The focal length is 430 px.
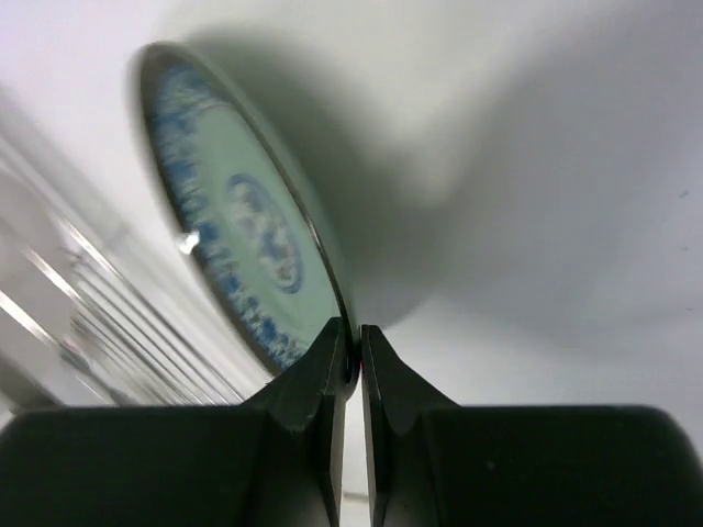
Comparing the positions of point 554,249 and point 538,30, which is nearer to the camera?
point 538,30

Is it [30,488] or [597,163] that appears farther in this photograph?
[597,163]

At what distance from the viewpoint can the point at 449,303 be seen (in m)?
0.180

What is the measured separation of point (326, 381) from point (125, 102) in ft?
0.601

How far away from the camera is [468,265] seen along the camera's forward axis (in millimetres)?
163

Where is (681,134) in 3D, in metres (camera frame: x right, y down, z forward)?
(0.079, -0.033, 0.105)

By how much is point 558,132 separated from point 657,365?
0.092 meters

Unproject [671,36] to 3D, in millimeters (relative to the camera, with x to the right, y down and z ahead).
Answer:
(69, -51, 95)

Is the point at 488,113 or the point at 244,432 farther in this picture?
the point at 488,113

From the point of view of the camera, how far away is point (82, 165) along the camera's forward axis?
263 millimetres

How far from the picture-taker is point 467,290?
17.0 cm

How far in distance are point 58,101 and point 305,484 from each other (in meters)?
0.263

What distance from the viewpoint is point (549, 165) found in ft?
0.410

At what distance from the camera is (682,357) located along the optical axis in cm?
14.2

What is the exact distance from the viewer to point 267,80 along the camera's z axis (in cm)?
15.6

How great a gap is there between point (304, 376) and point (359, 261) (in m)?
0.099

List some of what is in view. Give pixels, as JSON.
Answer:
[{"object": "small teal-blue plate", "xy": [236, 246]}]

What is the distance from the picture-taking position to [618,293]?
140mm
